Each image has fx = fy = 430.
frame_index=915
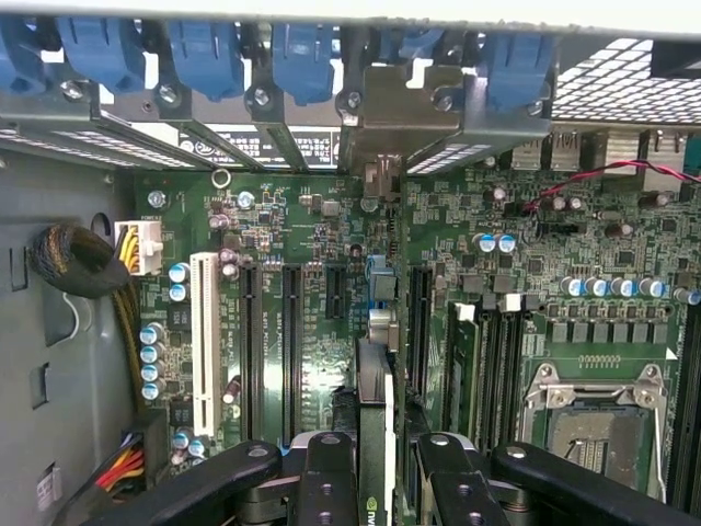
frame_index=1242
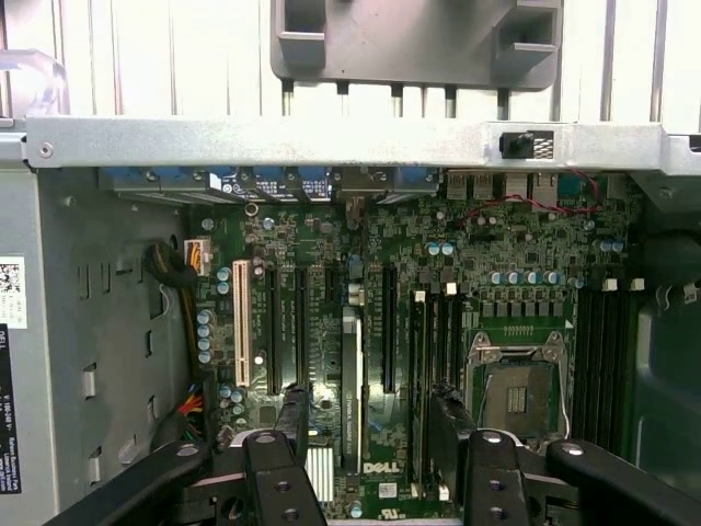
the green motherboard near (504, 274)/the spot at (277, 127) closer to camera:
The spot at (277, 127)
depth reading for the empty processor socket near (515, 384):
12.4 inches
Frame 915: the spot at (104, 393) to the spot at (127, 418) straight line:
1.0 inches
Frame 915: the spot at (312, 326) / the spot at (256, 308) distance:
1.1 inches
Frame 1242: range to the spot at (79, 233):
6.9 inches
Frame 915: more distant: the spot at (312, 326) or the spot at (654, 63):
The spot at (312, 326)
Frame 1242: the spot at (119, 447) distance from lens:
8.2 inches
